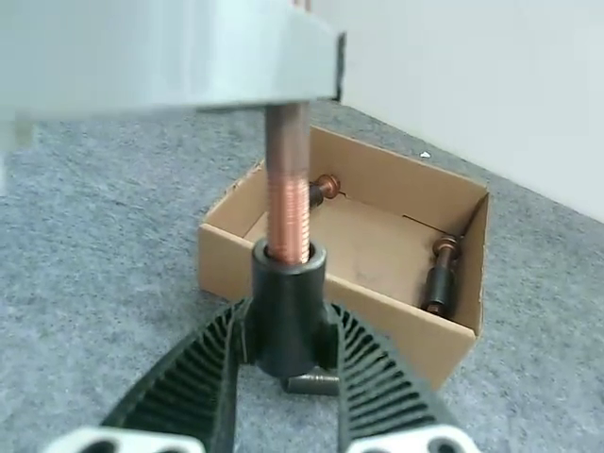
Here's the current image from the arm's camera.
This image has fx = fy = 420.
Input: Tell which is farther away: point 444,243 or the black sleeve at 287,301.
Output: point 444,243
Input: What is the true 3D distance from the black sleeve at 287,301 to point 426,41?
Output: 0.401 metres
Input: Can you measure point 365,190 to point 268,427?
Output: 0.203 metres
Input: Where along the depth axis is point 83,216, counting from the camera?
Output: 0.291 metres
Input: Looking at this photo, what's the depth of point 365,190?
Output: 0.350 metres
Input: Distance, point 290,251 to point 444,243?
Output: 0.235 metres
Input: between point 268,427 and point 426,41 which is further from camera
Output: point 426,41
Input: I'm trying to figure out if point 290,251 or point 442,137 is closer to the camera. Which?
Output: point 290,251
